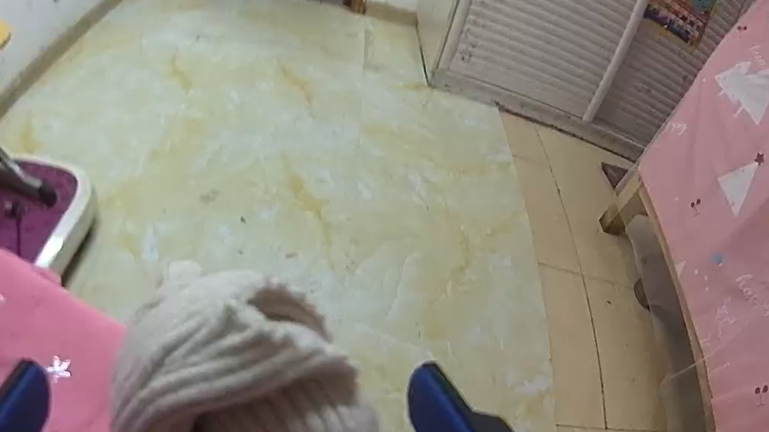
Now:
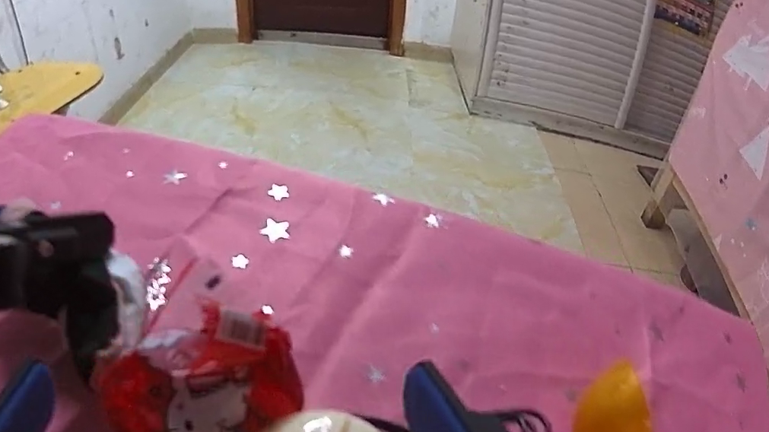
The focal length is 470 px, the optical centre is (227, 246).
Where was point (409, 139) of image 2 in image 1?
[358, 108]
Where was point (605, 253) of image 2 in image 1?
[556, 256]
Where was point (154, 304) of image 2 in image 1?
out of view
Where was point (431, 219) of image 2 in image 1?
out of view
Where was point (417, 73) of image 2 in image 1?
[376, 34]
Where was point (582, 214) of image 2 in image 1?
[537, 211]
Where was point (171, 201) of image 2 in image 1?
out of view
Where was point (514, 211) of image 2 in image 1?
[464, 199]
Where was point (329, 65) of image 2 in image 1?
[283, 17]
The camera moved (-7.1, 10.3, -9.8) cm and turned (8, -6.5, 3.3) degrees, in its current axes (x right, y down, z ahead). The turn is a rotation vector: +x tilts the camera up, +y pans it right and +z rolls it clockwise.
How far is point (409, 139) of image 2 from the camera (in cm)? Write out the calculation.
In image 1: (358, 108)
Lens distortion: too large to triangulate
Estimated depth ~ 164.0 cm
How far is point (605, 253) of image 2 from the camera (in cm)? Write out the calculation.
In image 1: (556, 256)
Lens distortion: too large to triangulate
Estimated depth ~ 114.4 cm
